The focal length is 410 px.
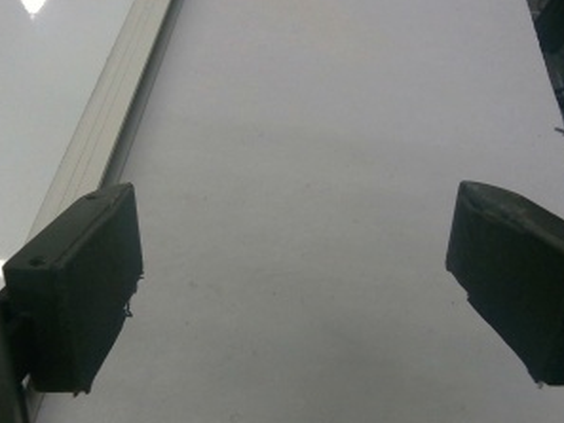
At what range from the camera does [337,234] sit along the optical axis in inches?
6.10

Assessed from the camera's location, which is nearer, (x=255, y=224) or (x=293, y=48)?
(x=255, y=224)

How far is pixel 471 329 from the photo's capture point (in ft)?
0.463

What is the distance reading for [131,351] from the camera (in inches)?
5.01

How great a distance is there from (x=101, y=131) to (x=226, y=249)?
0.069 metres

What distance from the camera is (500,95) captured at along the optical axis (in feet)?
0.653

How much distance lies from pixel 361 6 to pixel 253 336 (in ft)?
0.609

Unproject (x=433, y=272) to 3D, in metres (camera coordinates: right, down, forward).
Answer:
(0.054, 0.022, 0.150)

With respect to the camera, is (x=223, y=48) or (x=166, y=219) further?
(x=223, y=48)

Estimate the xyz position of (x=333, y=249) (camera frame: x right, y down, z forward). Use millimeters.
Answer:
(18, 14, 151)

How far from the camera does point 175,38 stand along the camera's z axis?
7.91 inches

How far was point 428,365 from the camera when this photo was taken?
134 mm

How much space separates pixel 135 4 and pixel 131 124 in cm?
7.2

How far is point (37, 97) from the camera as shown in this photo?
0.175m

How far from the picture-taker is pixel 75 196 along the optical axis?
14.5cm

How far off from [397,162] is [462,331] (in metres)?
0.071

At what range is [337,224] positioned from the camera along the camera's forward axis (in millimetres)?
157

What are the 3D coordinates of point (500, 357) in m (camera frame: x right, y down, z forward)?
(0.071, 0.048, 0.137)

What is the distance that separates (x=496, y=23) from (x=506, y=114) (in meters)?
0.069

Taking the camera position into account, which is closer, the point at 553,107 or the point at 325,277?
the point at 325,277
